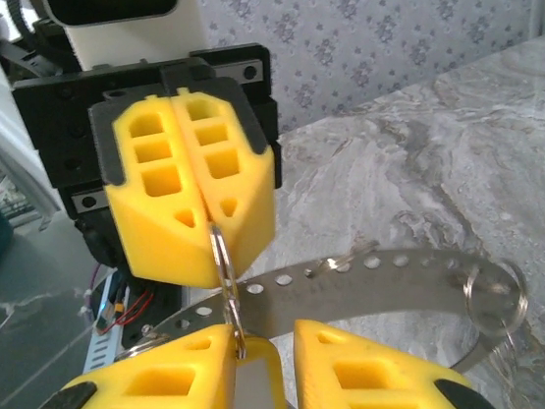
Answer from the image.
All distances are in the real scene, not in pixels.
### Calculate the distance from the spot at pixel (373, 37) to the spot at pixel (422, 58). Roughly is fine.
The real-world distance between the spot at pixel (373, 37) and the spot at pixel (422, 58) is approximately 11 cm.

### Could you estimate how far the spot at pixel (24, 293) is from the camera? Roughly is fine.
The range from the camera to the spot at pixel (24, 293) is 57 cm.

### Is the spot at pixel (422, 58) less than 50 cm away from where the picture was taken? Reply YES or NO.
NO

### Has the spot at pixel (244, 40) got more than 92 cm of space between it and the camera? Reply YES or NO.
NO

